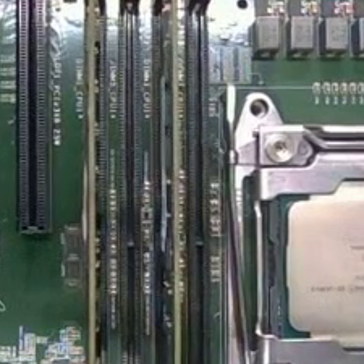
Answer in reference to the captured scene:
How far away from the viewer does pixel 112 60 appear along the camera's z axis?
0.191m

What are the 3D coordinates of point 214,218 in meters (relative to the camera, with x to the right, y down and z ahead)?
(0.010, 0.011, 0.195)

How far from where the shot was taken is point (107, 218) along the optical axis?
0.627ft

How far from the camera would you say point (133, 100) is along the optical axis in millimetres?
192

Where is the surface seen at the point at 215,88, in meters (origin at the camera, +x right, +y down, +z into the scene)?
(0.010, -0.029, 0.197)

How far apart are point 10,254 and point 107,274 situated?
30mm

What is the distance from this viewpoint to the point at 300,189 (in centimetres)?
19.2

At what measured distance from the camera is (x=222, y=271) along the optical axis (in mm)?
194

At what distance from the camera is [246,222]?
194mm

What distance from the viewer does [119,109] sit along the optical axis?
0.192 m

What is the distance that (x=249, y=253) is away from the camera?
0.194m

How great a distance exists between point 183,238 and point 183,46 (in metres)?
0.058

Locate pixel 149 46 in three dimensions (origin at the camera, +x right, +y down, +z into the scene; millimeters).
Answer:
(-10, -41, 193)

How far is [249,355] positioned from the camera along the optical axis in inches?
7.61

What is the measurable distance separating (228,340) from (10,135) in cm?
9.0

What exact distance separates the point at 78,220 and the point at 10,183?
23 mm
